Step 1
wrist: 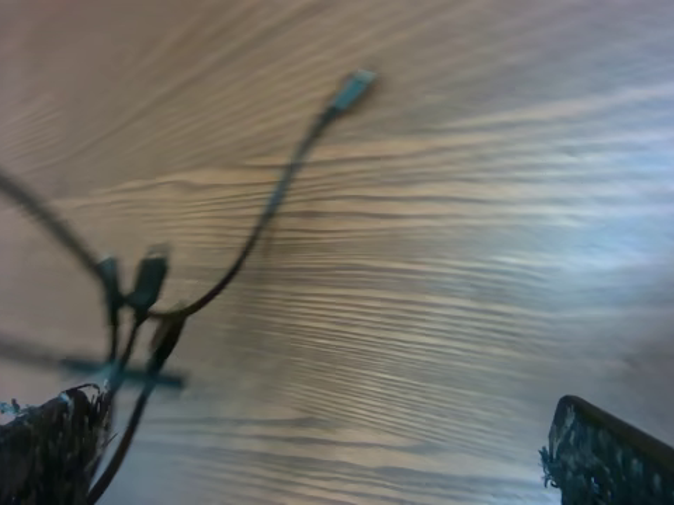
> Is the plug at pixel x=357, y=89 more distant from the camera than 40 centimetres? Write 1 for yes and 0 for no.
0
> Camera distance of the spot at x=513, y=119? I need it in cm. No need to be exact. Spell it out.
Twenty-one centimetres
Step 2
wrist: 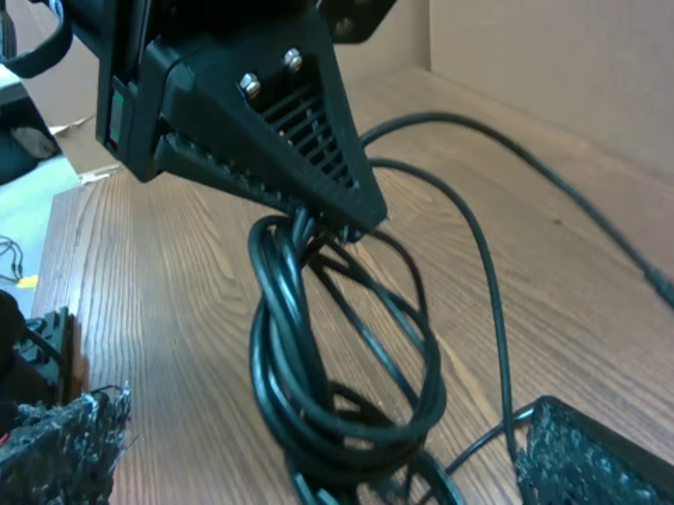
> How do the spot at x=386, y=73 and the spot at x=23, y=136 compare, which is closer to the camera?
The spot at x=386, y=73
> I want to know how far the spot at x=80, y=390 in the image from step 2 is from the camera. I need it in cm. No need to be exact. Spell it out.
Forty-seven centimetres
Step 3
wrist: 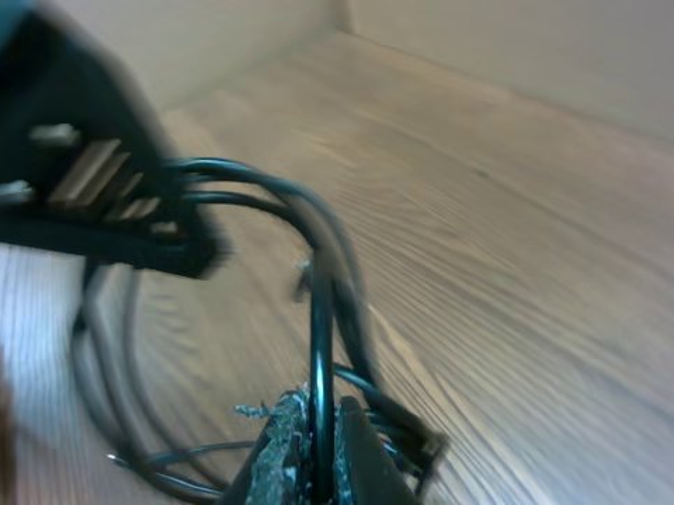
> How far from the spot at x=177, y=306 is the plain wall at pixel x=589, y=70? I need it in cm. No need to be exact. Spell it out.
Fifty-five centimetres
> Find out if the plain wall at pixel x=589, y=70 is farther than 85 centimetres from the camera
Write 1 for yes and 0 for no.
0
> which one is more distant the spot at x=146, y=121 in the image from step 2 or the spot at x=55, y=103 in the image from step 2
The spot at x=55, y=103 in the image from step 2
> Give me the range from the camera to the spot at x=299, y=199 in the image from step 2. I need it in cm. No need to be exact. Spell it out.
Fifteen centimetres
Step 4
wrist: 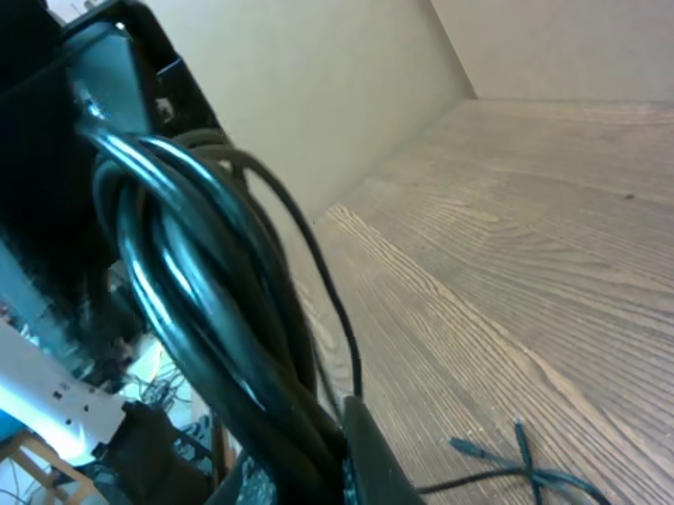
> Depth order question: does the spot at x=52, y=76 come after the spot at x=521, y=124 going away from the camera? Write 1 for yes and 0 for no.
0
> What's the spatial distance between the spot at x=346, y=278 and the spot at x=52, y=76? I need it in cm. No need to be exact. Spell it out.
Sixty-four centimetres
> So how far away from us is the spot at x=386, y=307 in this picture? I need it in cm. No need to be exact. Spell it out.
Sixty-two centimetres
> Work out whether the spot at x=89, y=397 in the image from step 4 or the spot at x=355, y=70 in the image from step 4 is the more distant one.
The spot at x=355, y=70 in the image from step 4
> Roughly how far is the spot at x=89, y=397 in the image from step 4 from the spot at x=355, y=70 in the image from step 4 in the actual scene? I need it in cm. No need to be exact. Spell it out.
Seventy-nine centimetres
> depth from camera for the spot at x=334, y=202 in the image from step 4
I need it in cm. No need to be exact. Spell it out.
One hundred four centimetres
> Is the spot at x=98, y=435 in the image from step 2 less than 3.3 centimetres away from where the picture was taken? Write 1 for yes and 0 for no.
0
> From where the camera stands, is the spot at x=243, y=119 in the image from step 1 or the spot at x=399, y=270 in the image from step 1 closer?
The spot at x=399, y=270 in the image from step 1
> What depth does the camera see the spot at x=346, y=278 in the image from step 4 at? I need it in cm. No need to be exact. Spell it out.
Seventy-five centimetres
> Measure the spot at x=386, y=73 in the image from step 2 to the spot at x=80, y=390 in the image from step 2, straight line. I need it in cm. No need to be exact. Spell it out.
Eighty-five centimetres
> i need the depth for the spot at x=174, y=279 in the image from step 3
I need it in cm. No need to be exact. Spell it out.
Fifty-three centimetres
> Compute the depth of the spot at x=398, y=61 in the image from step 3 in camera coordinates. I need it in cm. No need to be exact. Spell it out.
Eighty centimetres
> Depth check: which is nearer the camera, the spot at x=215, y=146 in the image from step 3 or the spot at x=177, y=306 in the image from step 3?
The spot at x=177, y=306 in the image from step 3
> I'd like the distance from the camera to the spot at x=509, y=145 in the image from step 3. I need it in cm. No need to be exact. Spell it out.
Fifty-six centimetres
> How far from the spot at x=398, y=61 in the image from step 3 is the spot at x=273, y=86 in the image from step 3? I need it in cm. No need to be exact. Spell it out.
Twenty-three centimetres
